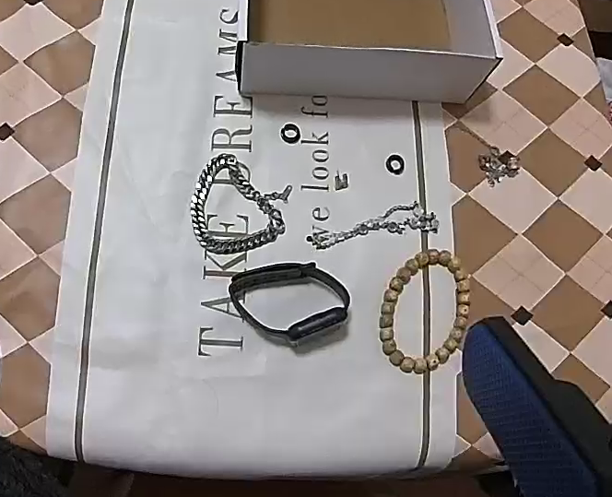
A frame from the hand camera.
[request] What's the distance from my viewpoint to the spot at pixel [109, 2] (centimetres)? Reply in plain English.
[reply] The distance between the lens and the spot at pixel [109, 2] is 40 centimetres.
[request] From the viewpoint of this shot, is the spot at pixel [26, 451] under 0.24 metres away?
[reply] nope
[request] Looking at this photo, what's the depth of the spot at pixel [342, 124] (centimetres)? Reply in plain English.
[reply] Looking through the camera, the spot at pixel [342, 124] is about 41 centimetres away.
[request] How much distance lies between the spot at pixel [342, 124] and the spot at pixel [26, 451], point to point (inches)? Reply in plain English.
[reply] The straight-line distance between the spot at pixel [342, 124] and the spot at pixel [26, 451] is 13 inches.
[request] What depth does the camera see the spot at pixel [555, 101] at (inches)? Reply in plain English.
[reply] The estimated depth of the spot at pixel [555, 101] from the camera is 17 inches.
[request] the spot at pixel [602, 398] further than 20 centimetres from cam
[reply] yep
